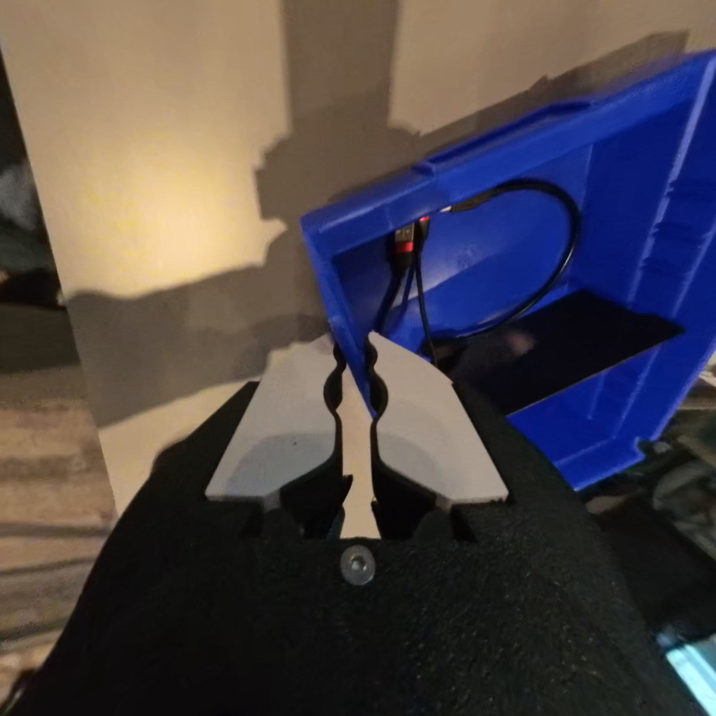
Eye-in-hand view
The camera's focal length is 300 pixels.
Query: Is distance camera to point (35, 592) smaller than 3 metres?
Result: Yep.
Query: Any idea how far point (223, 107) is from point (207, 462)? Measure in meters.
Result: About 0.155 metres.
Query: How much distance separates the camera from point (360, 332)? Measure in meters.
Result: About 0.220 metres.
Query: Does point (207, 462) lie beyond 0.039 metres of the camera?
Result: Yep.
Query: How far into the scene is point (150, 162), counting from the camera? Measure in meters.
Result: About 0.139 metres.
